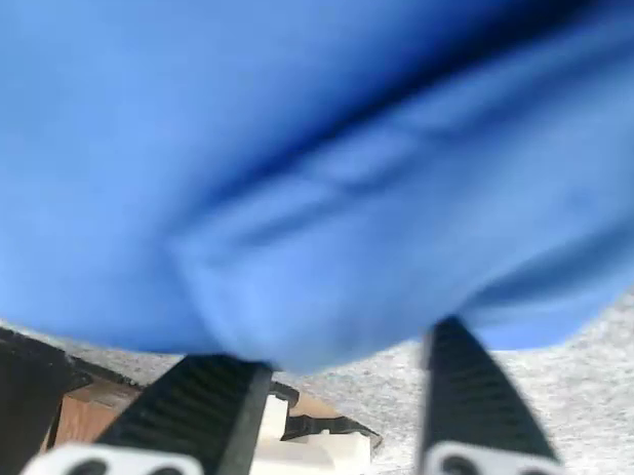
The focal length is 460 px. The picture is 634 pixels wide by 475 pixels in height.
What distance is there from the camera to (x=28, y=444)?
18.0 centimetres

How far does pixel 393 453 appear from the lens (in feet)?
0.825

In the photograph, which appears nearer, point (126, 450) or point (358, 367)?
point (126, 450)

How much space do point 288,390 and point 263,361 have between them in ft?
0.309

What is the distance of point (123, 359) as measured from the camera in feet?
0.628

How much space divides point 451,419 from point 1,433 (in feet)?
0.558

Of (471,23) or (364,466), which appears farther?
(364,466)

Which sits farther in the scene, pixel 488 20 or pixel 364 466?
pixel 364 466

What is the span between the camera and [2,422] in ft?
0.570

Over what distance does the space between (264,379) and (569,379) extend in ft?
0.403

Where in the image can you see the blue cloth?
[319,144]

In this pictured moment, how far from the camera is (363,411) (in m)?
0.209

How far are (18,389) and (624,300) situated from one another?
213 mm

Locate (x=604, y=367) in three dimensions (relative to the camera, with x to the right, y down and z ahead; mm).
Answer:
(103, 46, 163)

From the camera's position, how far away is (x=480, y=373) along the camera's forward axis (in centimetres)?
9.8

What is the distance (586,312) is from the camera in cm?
12.2

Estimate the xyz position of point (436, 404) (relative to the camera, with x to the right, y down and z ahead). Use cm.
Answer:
(2.3, 3.3, 9.0)

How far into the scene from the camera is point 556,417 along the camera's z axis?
19.9 centimetres
